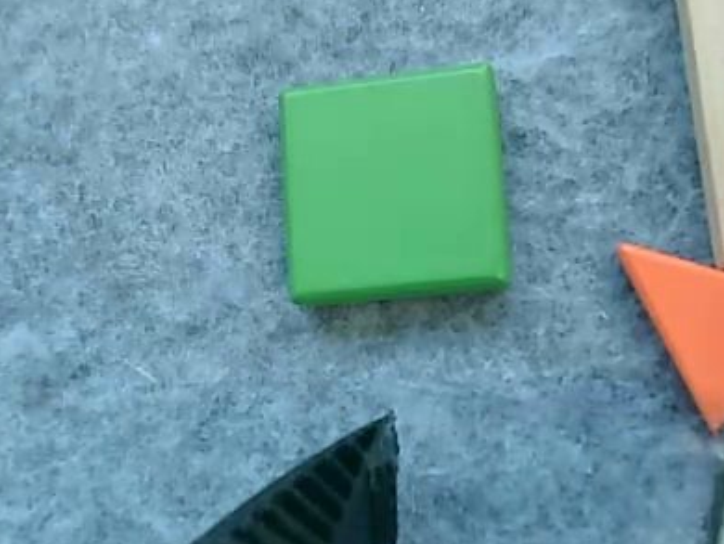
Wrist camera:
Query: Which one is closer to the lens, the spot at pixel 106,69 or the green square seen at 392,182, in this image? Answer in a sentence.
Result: The closer one is the green square seen at 392,182.
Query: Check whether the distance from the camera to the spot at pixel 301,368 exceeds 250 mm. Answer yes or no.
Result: no
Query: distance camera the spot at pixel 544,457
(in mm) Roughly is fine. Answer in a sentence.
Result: It's roughly 128 mm from the lens.
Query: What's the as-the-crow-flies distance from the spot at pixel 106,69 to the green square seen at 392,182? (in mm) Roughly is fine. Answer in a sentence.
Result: That's roughly 59 mm.
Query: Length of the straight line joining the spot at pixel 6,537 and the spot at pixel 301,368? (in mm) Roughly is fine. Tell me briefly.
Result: Just about 58 mm.
